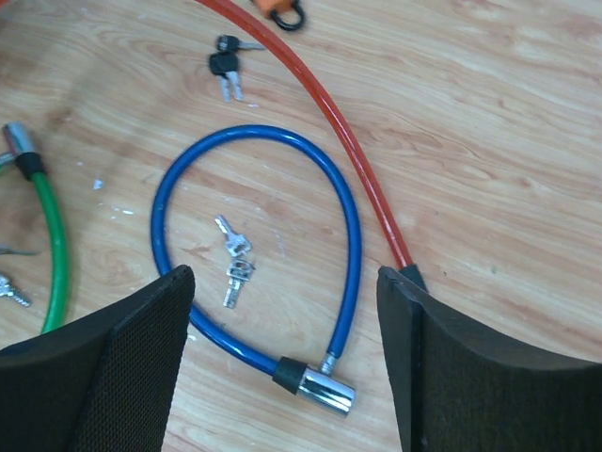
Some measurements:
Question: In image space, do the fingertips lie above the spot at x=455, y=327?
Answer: Yes.

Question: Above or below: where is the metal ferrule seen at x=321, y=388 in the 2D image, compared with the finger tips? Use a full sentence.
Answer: In the 2D image, the metal ferrule seen at x=321, y=388 is below the finger tips.

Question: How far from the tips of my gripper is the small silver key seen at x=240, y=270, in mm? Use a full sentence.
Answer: From the fingertips, the distance to the small silver key seen at x=240, y=270 comes to 194 mm.

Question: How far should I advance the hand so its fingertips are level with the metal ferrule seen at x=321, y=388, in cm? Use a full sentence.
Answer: The approach depth from the fingertips to the metal ferrule seen at x=321, y=388 is about 1.5 cm.

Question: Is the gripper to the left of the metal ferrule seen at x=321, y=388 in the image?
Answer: Yes.

